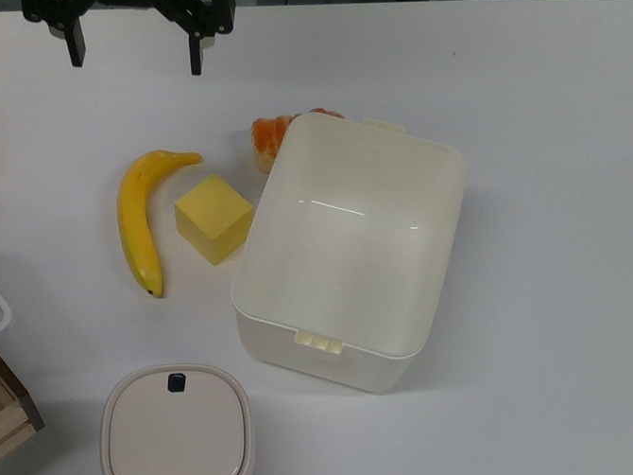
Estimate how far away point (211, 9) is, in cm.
59.3
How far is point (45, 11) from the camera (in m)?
0.613
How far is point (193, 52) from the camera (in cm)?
63.1
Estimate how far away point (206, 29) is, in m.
0.616
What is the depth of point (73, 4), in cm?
59.2
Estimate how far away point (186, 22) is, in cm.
60.5
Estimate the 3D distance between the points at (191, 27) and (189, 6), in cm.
2.1
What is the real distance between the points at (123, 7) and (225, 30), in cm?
7.4
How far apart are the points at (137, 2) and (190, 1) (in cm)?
4.1
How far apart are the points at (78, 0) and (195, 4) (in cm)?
8.3
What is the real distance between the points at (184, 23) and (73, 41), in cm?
8.9
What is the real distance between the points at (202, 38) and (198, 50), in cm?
1.9
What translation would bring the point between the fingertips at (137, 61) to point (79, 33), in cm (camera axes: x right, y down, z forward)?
-4.2, -1.7, -1.2
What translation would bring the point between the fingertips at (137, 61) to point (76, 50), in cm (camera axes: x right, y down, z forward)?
-4.4, -0.3, -1.7
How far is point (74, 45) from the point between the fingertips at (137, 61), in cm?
5.0
